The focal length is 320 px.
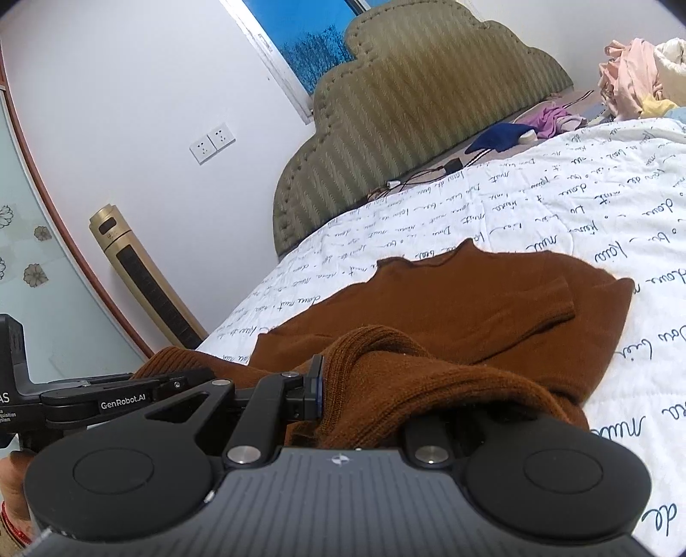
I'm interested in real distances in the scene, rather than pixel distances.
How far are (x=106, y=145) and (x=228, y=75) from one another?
23.26 inches

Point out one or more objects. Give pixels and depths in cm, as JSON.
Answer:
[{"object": "tucked sleeve", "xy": [536, 313], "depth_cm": 23.8}]

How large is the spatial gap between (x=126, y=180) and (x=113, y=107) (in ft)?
1.154

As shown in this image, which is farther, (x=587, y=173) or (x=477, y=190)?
(x=477, y=190)

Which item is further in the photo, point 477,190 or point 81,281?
point 81,281

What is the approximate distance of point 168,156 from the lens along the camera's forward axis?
1059mm

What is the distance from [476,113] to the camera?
1271 mm

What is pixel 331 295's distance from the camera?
1.678 feet

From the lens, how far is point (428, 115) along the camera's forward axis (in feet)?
4.000

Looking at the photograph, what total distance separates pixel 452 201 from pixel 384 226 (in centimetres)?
15.3

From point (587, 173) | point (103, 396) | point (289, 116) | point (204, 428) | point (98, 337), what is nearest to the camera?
point (204, 428)

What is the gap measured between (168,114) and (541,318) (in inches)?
53.95

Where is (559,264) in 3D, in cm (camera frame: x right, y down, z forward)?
(23.3, -2.4, 27.8)

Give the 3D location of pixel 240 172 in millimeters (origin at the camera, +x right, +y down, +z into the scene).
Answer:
(-387, -445, 1151)

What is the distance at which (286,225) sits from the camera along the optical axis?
1206 millimetres

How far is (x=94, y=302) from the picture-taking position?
1003 mm

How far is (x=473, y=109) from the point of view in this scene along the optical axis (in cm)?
126.2

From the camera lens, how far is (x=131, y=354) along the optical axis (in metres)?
1.061
